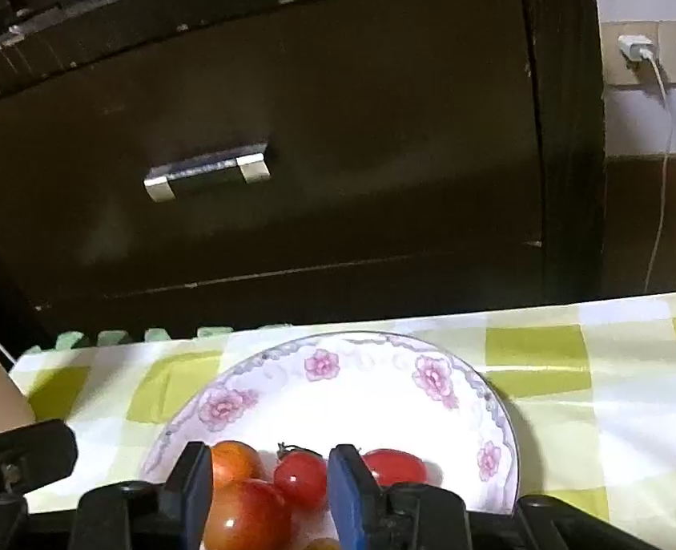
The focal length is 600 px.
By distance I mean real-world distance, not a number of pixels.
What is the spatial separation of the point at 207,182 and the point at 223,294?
112 millimetres

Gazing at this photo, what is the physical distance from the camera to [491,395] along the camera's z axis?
271 mm

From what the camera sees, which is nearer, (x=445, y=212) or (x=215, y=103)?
(x=215, y=103)

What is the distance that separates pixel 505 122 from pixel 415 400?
19.5cm

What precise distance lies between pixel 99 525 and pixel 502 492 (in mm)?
195

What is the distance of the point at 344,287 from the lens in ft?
1.533

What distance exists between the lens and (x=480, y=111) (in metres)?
0.377

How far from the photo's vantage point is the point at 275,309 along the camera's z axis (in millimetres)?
485

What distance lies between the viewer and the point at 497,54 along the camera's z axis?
351 mm

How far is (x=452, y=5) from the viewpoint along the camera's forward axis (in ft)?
1.098

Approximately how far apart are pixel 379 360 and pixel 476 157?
0.165 m

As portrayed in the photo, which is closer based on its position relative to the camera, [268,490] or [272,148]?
[268,490]

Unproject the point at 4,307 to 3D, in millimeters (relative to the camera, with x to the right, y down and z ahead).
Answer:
(-324, 27, 519)

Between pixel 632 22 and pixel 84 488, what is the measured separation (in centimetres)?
80.8

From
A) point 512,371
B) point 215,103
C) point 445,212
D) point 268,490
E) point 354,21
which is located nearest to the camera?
point 268,490

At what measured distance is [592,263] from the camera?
1.423 ft

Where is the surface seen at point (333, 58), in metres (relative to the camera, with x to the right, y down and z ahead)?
(-0.001, -0.137, 0.363)

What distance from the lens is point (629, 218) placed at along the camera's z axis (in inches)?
32.90

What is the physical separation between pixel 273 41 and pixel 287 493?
26.7 centimetres

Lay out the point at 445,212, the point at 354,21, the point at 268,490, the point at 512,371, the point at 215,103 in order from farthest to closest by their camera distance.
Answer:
1. the point at 445,212
2. the point at 215,103
3. the point at 354,21
4. the point at 512,371
5. the point at 268,490

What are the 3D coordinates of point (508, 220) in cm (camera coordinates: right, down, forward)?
(12.4, -4.0, 42.3)

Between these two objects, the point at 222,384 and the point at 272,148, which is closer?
the point at 222,384

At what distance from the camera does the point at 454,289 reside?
0.461 m
